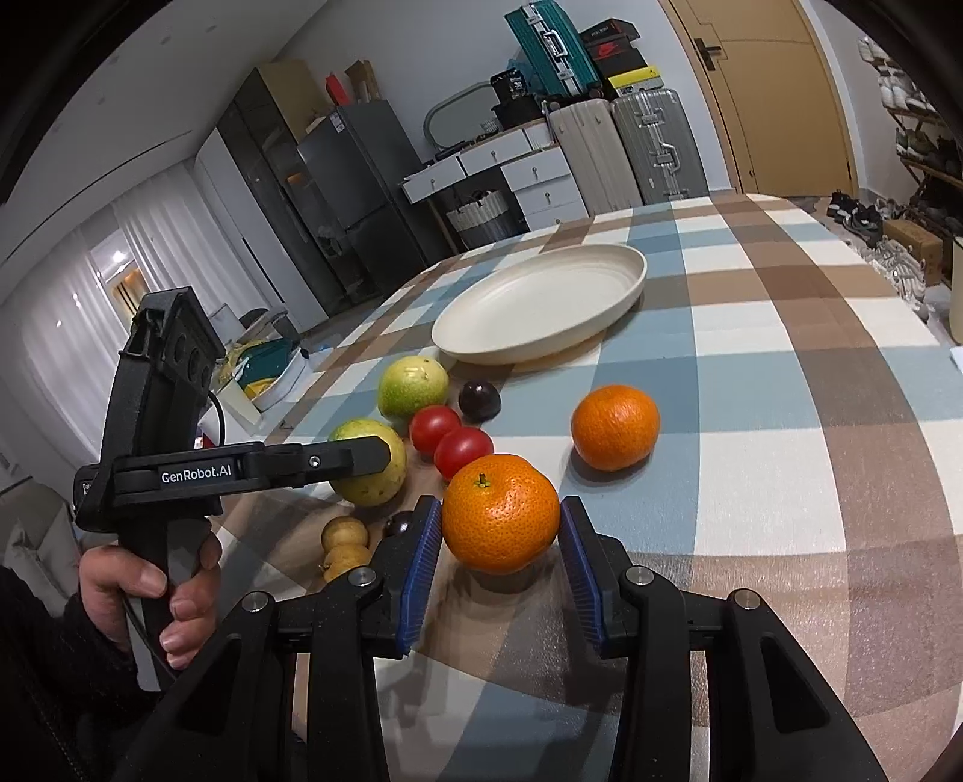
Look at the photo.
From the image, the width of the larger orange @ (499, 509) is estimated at 4.0 cm.
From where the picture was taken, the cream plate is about 33.3 cm away.
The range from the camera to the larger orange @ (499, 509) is 11.5 cm.
